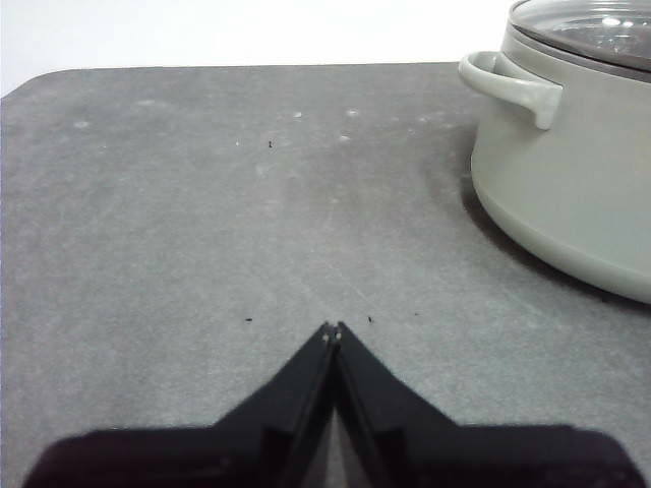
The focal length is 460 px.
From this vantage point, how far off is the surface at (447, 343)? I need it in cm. 26.5
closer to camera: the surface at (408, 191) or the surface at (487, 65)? surface at (487, 65)
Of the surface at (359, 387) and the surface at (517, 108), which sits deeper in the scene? surface at (517, 108)
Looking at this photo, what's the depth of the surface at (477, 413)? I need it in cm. 22.9
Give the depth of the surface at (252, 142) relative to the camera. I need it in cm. 48.0
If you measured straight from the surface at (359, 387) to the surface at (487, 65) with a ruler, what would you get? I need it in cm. 26.6
